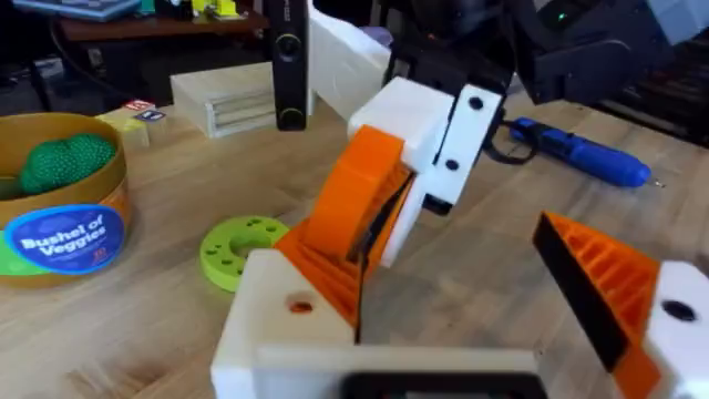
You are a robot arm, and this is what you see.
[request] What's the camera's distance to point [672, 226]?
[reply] Close to 53.8 cm.
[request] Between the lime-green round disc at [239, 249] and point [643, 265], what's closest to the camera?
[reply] That would be point [643, 265].
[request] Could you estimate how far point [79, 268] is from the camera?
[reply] Maybe 34.1 cm.
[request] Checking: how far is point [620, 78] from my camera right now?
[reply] Looks like 24.5 cm.
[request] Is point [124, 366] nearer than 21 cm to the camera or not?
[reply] No
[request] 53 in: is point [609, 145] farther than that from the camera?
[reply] No
